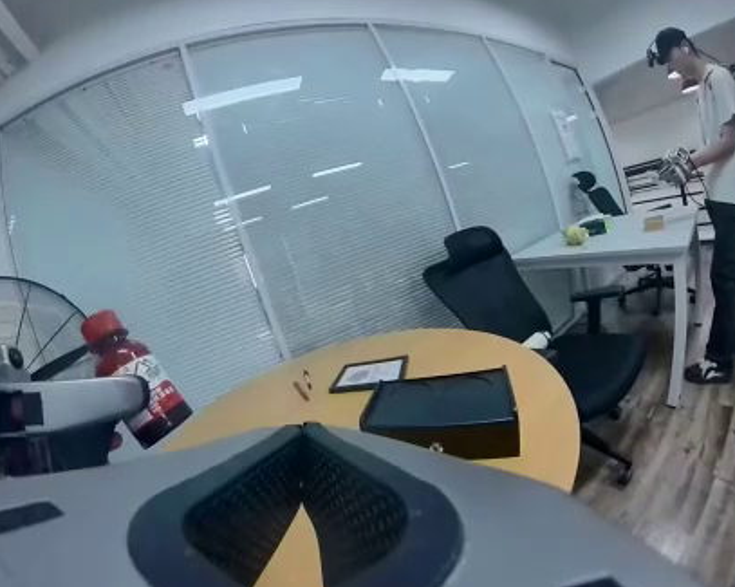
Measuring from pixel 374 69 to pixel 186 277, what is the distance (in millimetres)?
1497

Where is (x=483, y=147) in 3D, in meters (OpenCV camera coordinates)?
(0.770, -0.918, 1.636)

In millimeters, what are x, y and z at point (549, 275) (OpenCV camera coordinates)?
(1388, -130, 1981)

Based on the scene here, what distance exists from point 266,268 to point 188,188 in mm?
487

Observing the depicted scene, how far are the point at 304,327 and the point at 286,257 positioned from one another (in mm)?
324

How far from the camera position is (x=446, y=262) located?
1.326m

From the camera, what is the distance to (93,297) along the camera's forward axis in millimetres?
770

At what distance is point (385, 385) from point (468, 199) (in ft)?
4.502

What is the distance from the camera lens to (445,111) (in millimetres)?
1514

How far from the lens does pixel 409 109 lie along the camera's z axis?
140.3 centimetres

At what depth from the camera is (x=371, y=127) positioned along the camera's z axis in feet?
4.279

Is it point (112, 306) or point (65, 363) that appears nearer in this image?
point (65, 363)

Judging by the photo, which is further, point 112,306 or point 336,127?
point 336,127

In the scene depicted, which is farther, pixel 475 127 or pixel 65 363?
pixel 475 127

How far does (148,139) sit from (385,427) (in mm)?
1378

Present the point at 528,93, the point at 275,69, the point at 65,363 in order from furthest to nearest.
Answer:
1. the point at 528,93
2. the point at 275,69
3. the point at 65,363

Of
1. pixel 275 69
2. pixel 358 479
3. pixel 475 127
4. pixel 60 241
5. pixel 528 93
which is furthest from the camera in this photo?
pixel 528 93

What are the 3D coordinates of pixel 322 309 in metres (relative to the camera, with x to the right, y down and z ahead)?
(-0.200, 0.074, 1.219)

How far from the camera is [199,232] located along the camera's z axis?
97.2cm

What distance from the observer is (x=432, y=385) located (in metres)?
0.500

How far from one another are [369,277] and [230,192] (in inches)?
29.31

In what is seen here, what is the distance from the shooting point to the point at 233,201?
1.037 metres

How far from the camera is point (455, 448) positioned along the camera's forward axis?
38.9 cm
